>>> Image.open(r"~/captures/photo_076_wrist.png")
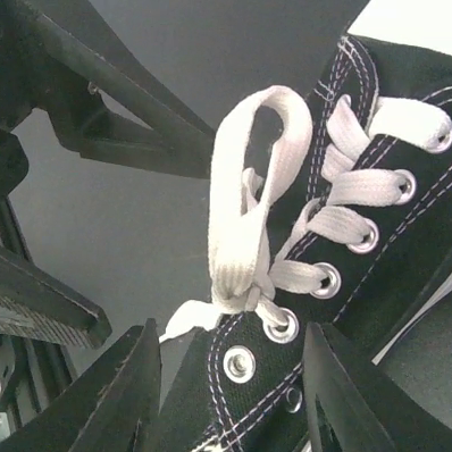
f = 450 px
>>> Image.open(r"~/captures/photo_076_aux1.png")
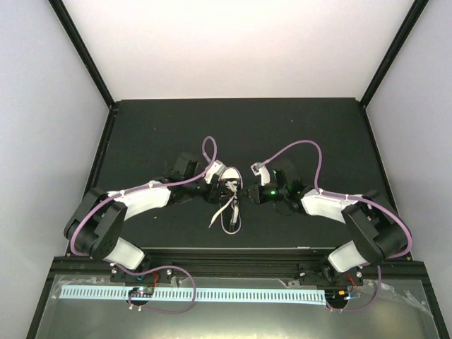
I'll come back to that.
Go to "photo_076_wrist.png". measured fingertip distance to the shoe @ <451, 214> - 7.0 centimeters
